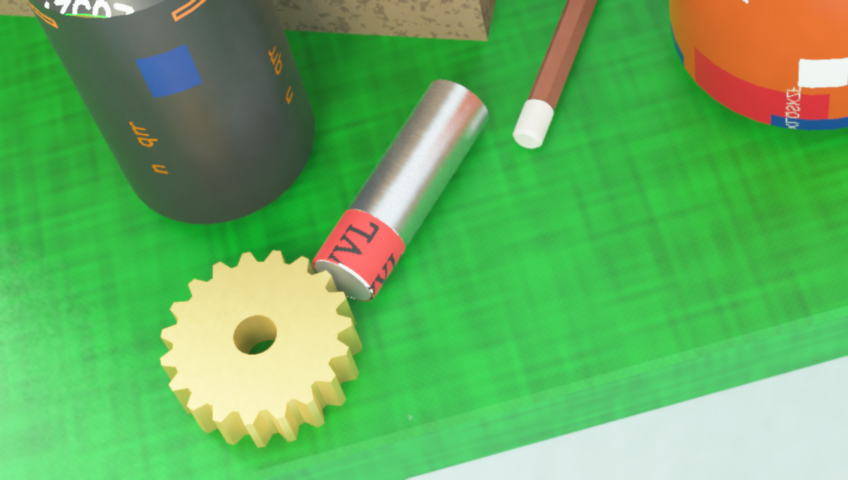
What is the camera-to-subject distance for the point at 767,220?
1.634 ft

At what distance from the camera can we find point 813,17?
0.460m

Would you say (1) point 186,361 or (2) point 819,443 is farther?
(2) point 819,443

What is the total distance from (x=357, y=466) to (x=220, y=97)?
0.369ft

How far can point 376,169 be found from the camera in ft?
1.662

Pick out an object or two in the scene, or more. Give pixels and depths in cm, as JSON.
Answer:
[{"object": "battery", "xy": [401, 189], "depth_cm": 50.0}]

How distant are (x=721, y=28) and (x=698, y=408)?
69.3cm

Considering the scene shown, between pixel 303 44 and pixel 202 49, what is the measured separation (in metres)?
0.106

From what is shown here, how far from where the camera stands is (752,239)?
49.6cm

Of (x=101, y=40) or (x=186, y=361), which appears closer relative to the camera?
(x=101, y=40)

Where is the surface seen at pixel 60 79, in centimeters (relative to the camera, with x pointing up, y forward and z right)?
(5.4, 56.8, -12.1)

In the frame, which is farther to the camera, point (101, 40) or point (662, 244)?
point (662, 244)

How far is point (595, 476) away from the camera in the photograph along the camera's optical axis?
3.716 feet

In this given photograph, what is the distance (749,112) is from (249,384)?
169 millimetres

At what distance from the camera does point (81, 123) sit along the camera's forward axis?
557 mm

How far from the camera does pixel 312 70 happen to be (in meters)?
0.553

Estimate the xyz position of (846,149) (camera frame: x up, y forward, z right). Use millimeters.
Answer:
(27, 506, 126)

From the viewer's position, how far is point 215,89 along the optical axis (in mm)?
470
